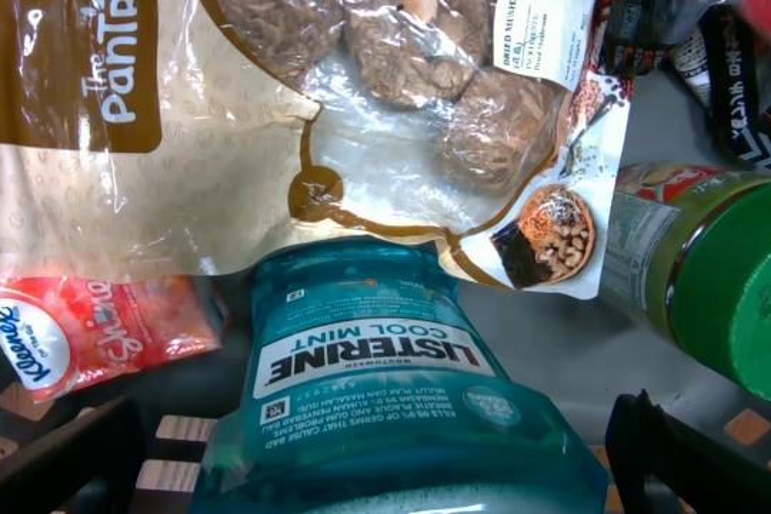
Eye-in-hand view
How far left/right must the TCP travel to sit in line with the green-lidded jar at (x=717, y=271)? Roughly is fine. 100 millimeters to the right
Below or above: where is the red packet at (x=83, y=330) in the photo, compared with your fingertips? above
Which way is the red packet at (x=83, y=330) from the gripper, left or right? left
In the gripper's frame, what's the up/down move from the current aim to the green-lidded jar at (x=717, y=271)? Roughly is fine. 10 millimeters up
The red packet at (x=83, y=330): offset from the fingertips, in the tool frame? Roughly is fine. 102 millimeters to the left; 21 millimeters down; 62 millimeters forward
